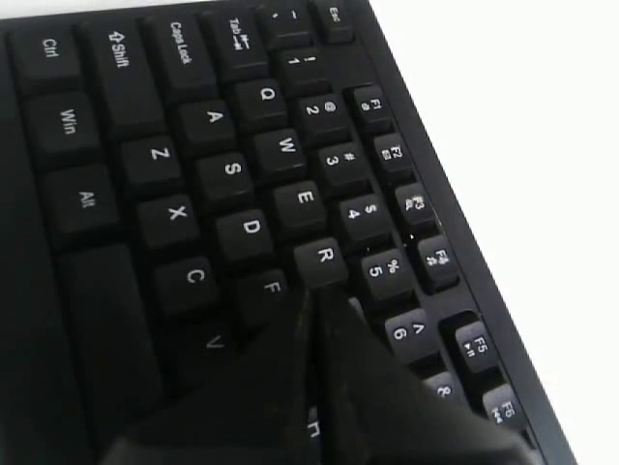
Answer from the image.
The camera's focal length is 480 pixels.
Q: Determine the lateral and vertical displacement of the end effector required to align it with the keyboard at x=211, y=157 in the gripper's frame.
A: The alignment correction needed for the keyboard at x=211, y=157 in the gripper's frame is 3.1 centimeters to the left and 3.9 centimeters up.
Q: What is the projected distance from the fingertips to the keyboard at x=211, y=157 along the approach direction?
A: The along-axis distance from the fingertips to the keyboard at x=211, y=157 works out to 4.1 centimeters.
